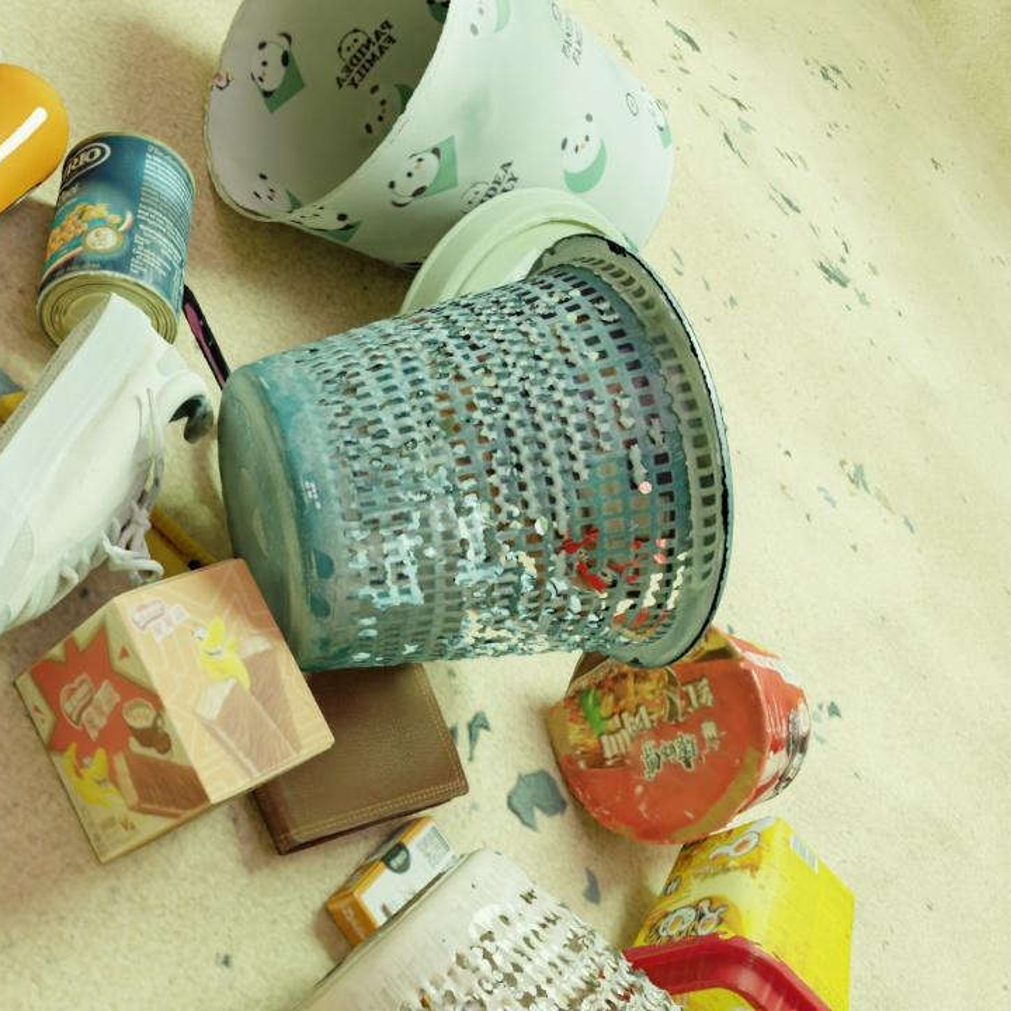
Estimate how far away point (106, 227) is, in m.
0.660
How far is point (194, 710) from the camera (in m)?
0.532
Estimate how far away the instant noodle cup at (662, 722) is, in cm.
78.5
